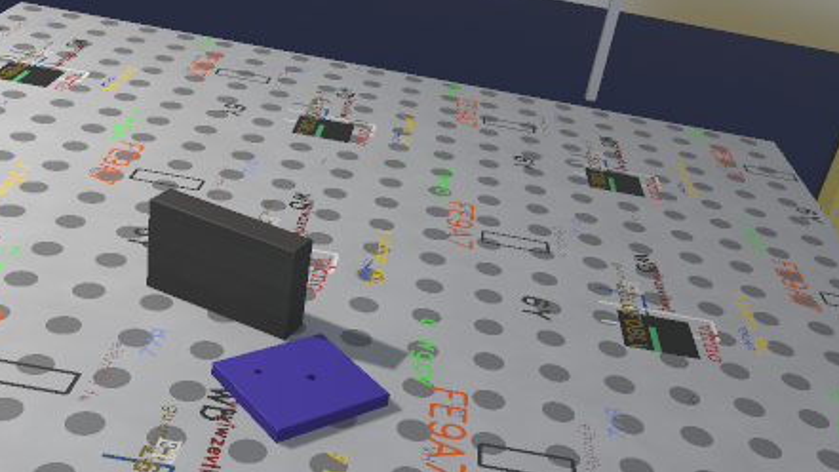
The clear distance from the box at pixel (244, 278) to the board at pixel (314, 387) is 1.5 cm.
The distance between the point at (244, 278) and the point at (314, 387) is 11.1 cm.
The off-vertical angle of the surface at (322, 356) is 90 degrees.
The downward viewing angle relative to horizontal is 26 degrees.
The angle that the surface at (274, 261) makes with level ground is 90 degrees.
